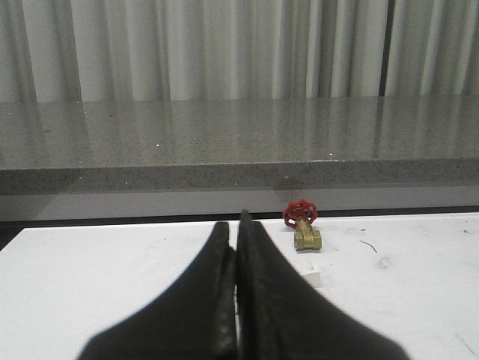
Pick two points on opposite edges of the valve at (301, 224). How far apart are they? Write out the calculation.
Physical span: about 7.2 cm
Edge pixels: (298, 201), (305, 249)
Span in pixels = sqrt((305 - 298)^2 + (249 - 201)^2) = 49 px
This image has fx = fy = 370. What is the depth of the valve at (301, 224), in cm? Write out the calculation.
Depth = focal length * physical span / span in pixels = 370 * 7.2 / 49 = 54.4 cm
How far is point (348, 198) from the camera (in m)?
0.59
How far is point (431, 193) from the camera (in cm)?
59.8
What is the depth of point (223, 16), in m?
1.09
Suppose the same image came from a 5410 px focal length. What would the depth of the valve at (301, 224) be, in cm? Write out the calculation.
Depth = focal length * physical span / span in pixels = 5410 * 7.2 / 49 = 794.9 cm
